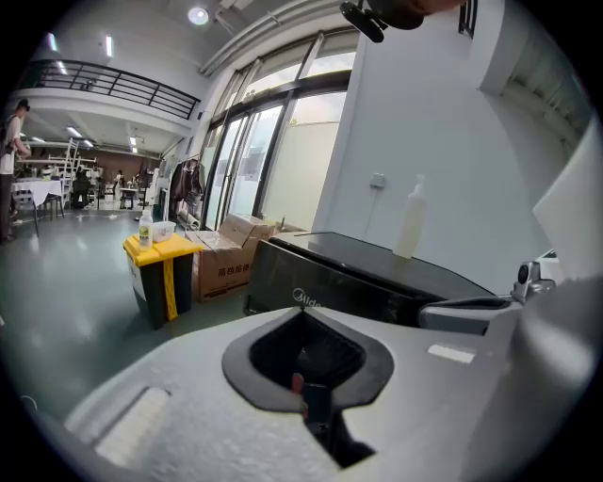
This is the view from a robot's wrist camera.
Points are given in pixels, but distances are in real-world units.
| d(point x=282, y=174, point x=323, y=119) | 0.81 m. |
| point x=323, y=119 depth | 1.32 m. |
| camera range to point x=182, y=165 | 2.09 m. |
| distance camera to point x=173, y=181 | 2.21 m. |
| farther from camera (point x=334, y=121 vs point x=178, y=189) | Point x=178, y=189. |
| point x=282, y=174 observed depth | 1.62 m. |
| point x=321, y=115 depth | 1.33 m. |
